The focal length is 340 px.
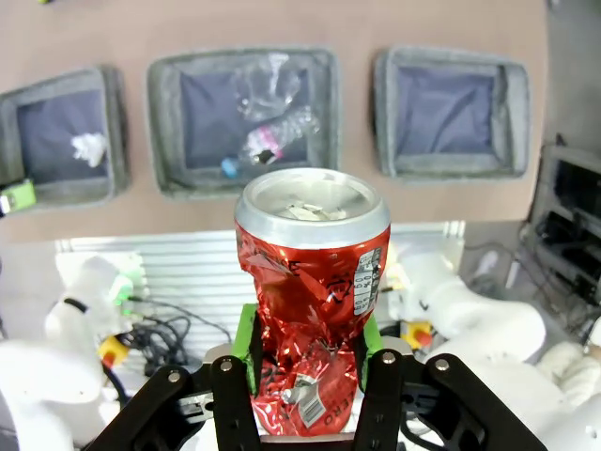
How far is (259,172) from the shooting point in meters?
0.580

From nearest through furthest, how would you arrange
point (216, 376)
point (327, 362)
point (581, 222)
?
point (216, 376) < point (327, 362) < point (581, 222)

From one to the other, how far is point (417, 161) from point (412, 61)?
0.180 metres

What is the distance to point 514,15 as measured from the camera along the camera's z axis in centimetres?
49.9

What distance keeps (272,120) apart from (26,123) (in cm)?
47.3

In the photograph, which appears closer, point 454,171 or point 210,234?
point 454,171

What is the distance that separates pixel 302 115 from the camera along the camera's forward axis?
50.9 centimetres

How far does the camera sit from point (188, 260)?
0.787 m

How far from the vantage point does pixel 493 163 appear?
0.601 meters

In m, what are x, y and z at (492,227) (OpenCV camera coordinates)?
(1.076, -0.033, 1.718)

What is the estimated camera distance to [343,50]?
1.687 ft

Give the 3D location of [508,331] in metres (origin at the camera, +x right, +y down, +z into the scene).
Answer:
(0.371, 0.173, 0.518)

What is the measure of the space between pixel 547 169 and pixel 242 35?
166.0cm

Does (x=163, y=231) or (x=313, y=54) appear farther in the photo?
(x=163, y=231)

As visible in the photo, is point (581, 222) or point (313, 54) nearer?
point (313, 54)

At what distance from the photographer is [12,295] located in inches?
59.67

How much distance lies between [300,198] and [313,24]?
49.2 cm

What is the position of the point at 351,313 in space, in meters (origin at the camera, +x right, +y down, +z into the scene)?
(0.018, 0.028, 0.117)

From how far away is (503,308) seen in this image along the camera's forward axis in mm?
570

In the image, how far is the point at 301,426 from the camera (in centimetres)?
13.1

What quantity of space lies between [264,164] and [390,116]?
0.222 metres

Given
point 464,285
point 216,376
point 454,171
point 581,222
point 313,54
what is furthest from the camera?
point 581,222

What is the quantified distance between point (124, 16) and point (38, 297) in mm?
1778
